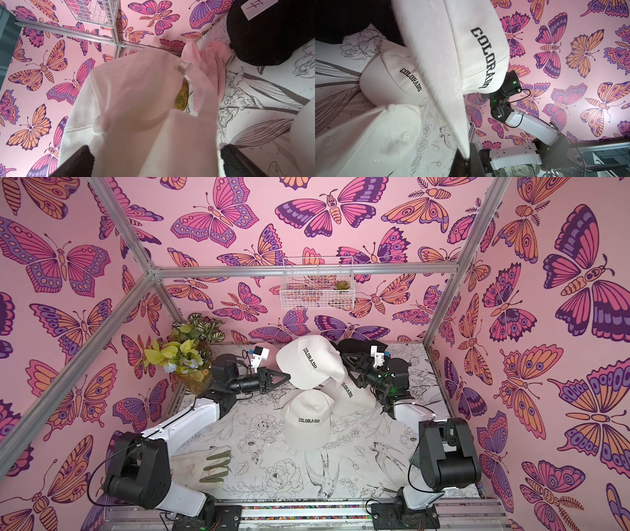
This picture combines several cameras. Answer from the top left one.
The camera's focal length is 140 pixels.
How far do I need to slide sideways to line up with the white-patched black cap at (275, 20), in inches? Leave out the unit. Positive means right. 8
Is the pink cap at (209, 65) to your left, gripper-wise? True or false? false
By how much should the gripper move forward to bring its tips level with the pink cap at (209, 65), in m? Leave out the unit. 0.32
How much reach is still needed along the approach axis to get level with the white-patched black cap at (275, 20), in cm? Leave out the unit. 19
